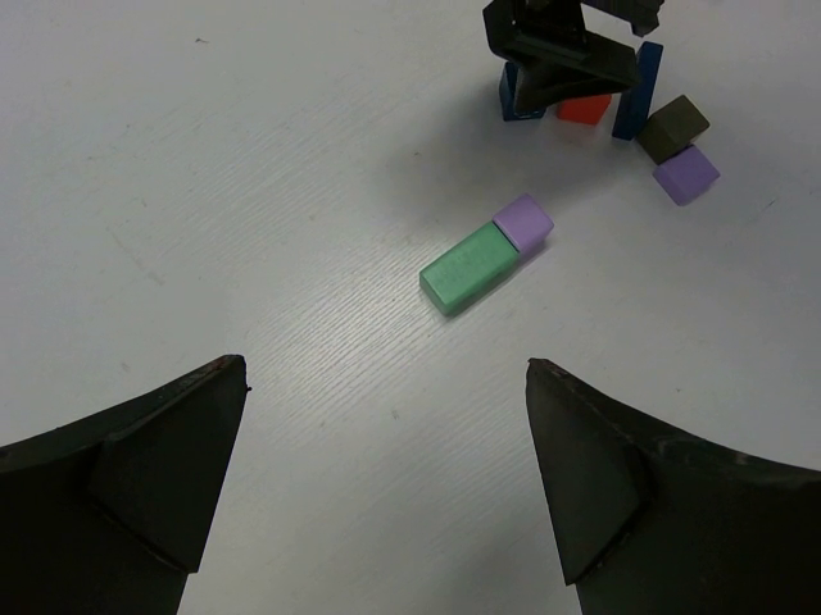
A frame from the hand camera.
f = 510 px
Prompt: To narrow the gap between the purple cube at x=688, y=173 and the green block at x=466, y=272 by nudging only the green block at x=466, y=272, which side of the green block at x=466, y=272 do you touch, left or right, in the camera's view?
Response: left

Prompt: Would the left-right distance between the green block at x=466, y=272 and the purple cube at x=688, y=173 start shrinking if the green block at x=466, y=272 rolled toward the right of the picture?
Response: yes

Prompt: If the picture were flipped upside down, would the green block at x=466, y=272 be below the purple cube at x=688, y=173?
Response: no

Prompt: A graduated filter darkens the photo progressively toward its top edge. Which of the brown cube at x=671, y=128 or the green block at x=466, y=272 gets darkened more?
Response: the brown cube

